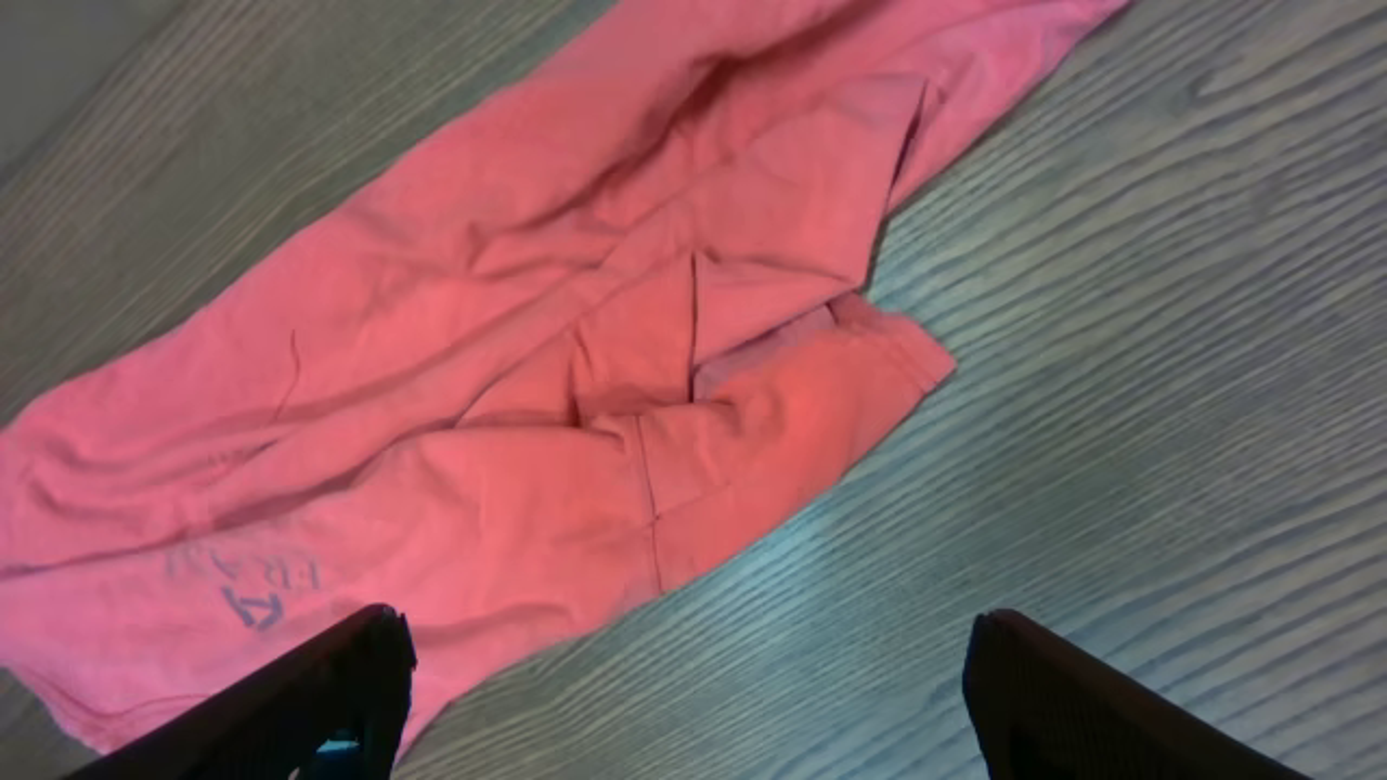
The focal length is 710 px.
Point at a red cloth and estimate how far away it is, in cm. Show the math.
Pixel: (551, 369)
Endpoints: (429, 139), (718, 563)
Size in pixels = √((718 − 429)² + (563 − 139)²) = 513 px
Actual size ≈ 25.8 cm
Depth = focal length × actual size ÷ size in pixels = 710 × 25.8 ÷ 513 = 35.7 cm
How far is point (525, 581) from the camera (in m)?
0.35
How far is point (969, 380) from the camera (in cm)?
30.5
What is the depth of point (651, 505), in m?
0.33
